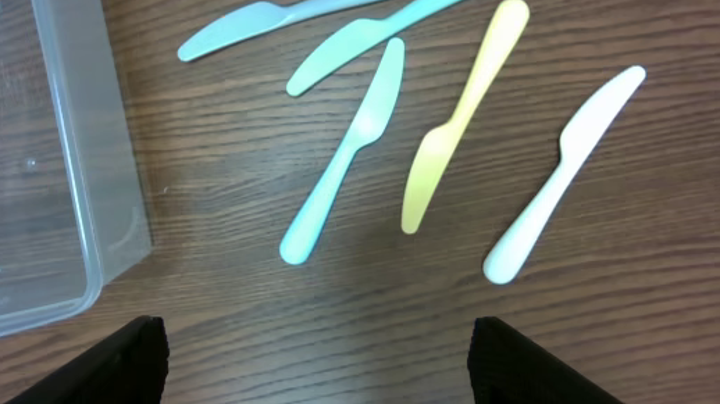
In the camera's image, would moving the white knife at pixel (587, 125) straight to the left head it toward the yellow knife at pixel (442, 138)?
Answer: yes
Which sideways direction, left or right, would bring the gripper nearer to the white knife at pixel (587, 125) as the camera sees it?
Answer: right
